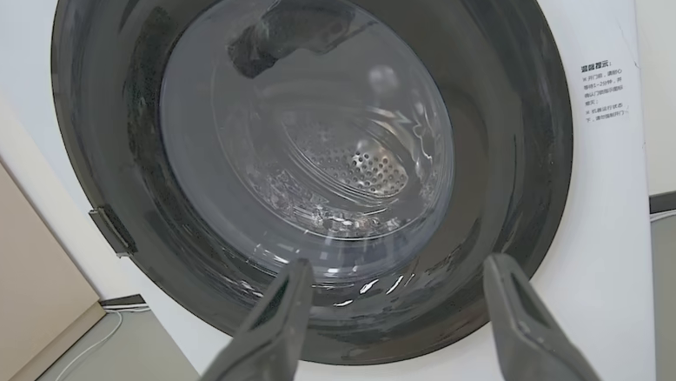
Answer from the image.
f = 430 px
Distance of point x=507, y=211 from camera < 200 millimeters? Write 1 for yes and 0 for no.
0
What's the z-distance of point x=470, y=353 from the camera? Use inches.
19.1 inches.
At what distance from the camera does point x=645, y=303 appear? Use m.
0.397 meters.
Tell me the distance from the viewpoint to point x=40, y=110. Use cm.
51.6 centimeters.
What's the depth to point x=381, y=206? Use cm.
46.2 centimeters.
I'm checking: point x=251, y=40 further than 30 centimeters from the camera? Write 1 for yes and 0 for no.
1
